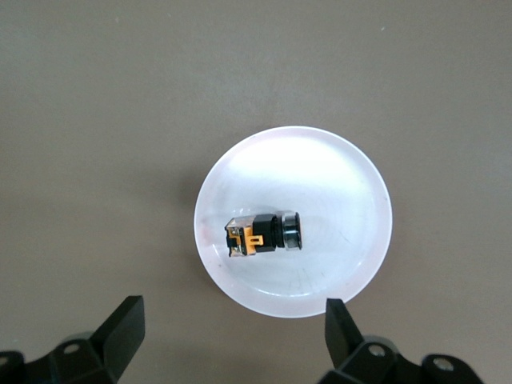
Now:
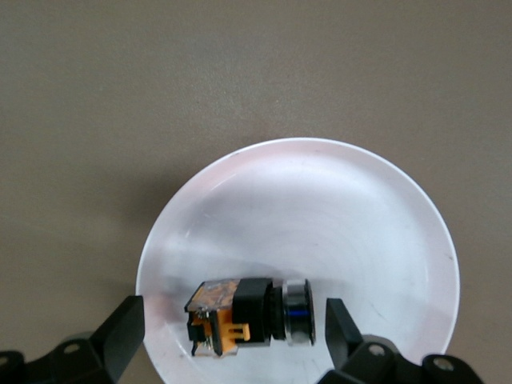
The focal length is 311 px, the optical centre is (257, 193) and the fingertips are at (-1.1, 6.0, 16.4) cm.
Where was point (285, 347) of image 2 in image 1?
[284, 251]
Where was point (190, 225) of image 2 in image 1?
[225, 182]
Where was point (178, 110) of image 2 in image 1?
[216, 111]
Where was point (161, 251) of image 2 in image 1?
[207, 199]
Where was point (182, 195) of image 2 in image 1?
[220, 163]
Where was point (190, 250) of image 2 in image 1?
[225, 198]
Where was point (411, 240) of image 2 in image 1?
[365, 190]
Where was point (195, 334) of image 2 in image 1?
[231, 242]
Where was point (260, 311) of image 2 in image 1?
[269, 228]
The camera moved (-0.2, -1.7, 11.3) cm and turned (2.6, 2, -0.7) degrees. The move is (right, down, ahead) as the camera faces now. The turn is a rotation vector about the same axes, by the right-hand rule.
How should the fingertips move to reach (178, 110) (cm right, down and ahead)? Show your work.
Same point in image 1: (216, 111)
Lens distortion: small
With the camera's turn undone = (216, 111) rotated by (-2.6, -2, 0.7) degrees = (206, 125)
Parallax in x = 206 - 178 = 28 px
Pixels from centre = 206 - 257 = -51 px
Depth = (focal length × move right - pixels from centre × move ahead) / parallax = (311 × (-0.2) - (-51) × 11.3) / 28 = (-62.2 - (-576.3)) / 28 = 514.1 / 28 = 18.4 cm
Right of the camera = (x - centre x) × depth / focal length = (178 - 257) × 18.4 / 311 = -4.7 cm
Down from the camera = (y - centre y) × depth / focal length = (110 - 193) × 18.4 / 311 = -4.9 cm
From the fingertips = (right, down, depth) - fingertips = (-4.7, -4.9, 18.4) - (-1.1, 6.0, 16.4) = (-3.6, -10.9, 2.0) cm
Between the fingers? no
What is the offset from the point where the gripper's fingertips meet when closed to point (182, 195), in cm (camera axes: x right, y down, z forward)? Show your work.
Same point in image 1: (220, 163)
Lens distortion: small
With the camera's turn undone = (220, 163) rotated by (-2.6, -2, 0.7) degrees = (209, 177)
Parallax in x = 209 - 182 = 27 px
Pixels from centre = 209 - 257 = -48 px
Depth = (focal length × move right - pixels from centre × move ahead) / parallax = (311 × (-0.2) - (-48) × 11.3) / 27 = (-62.2 - (-542.4)) / 27 = 480.2 / 27 = 17.8 cm
Right of the camera = (x - centre x) × depth / focal length = (182 - 257) × 17.8 / 311 = -4.3 cm
Down from the camera = (y - centre y) × depth / focal length = (195 - 193) × 17.8 / 311 = 0.1 cm
From the fingertips = (right, down, depth) - fingertips = (-4.3, 0.1, 17.8) - (-1.1, 6.0, 16.4) = (-3.2, -5.9, 1.4) cm
Between the fingers? no
